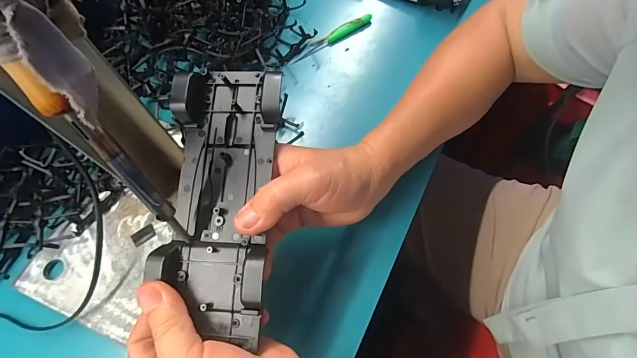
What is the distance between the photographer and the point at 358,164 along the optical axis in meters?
0.26

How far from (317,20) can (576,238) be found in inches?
14.85

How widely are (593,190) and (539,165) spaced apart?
2.434 ft

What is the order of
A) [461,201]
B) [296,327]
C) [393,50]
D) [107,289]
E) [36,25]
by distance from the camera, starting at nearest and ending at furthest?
[36,25] → [296,327] → [107,289] → [393,50] → [461,201]

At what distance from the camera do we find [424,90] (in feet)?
1.00

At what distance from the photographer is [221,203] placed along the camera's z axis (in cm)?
25.5

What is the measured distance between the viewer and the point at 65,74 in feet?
0.56

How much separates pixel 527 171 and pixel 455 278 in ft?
1.67

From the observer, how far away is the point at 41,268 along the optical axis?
1.097 feet

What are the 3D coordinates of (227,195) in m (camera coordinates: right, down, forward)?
(-0.064, 0.011, 0.255)

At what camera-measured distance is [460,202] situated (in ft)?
1.72

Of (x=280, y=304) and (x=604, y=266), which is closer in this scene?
(x=604, y=266)

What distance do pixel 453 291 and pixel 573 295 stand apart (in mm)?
300

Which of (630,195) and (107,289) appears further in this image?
(107,289)

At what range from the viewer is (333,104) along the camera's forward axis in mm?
391

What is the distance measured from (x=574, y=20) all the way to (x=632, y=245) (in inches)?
6.40

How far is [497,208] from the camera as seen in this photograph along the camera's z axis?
1.525 feet

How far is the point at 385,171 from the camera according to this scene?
27.9 centimetres

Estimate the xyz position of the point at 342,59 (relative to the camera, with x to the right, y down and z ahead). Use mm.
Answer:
(28, -143, 417)

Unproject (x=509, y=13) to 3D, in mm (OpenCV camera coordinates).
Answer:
(172, -149, 307)

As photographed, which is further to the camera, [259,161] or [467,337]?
[467,337]

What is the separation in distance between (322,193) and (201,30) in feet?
0.92

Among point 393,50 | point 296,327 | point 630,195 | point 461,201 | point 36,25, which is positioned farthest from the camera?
point 461,201
